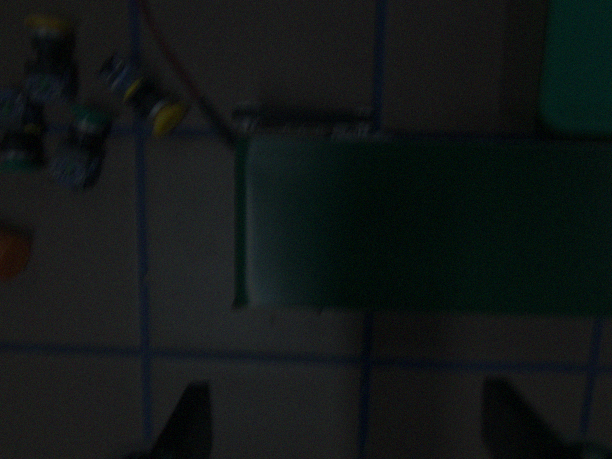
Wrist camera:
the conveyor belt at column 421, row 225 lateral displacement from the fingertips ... 82 mm right
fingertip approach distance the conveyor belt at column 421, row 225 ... 224 mm
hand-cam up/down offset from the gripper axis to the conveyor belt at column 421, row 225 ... 38 mm up
